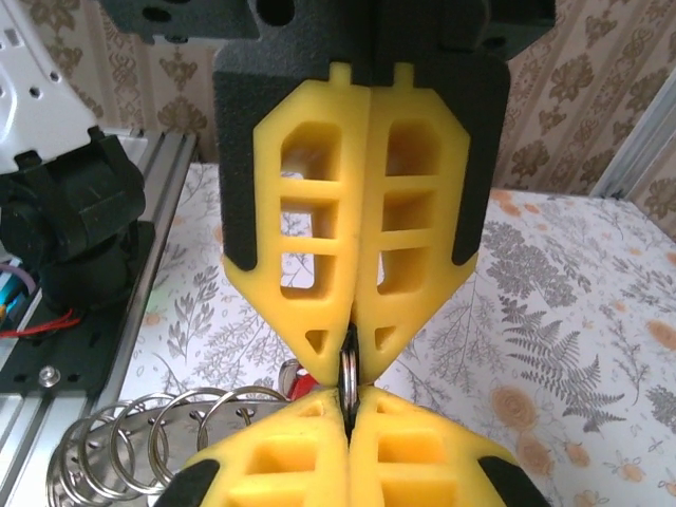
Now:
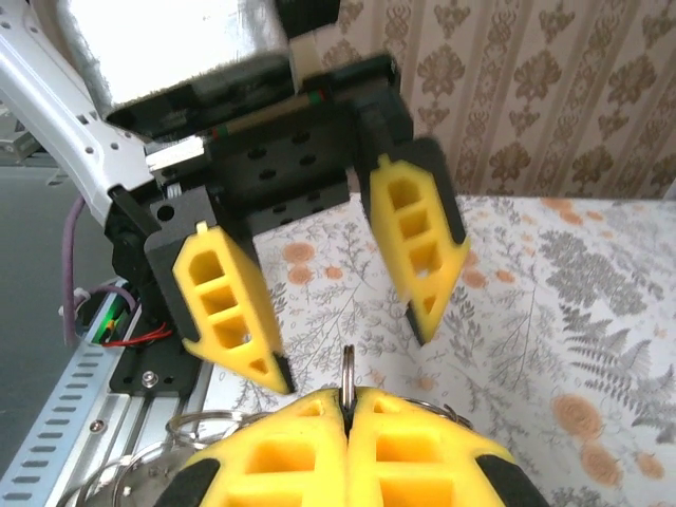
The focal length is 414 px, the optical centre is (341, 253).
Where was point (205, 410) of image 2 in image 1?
[119, 410]
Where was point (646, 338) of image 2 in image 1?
[576, 330]
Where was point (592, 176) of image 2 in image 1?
[529, 170]
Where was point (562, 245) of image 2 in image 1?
[501, 236]
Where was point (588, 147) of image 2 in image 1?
[528, 141]
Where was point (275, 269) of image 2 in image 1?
[206, 251]
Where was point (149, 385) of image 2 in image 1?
[48, 383]
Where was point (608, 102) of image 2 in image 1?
[549, 98]
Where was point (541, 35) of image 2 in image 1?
hidden
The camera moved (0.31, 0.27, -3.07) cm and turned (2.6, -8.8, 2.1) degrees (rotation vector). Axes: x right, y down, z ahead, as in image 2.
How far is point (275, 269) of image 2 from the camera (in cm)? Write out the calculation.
In image 1: (206, 251)
Lens distortion: small
With the camera's turn undone = (206, 251) rotated by (-2.6, 8.8, -2.1) degrees = (274, 273)
Disparity in y = 273 - 269 = 4 px, too small to triangulate
Estimated depth ≈ 48.2 cm
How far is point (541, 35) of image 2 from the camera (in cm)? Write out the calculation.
In image 1: hidden, so can't triangulate
Estimated depth ≈ 56.0 cm
